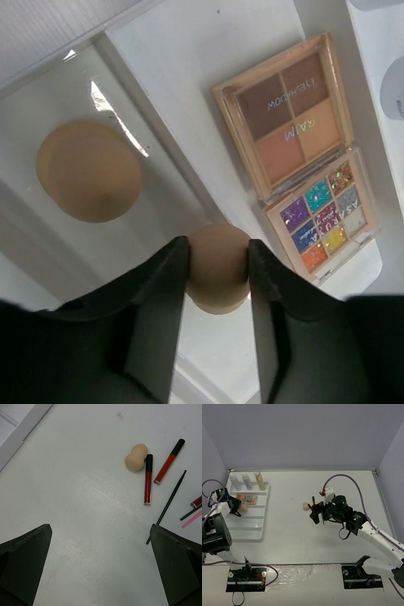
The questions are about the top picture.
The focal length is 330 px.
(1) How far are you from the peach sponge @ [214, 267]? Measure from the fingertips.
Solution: 1.8 centimeters
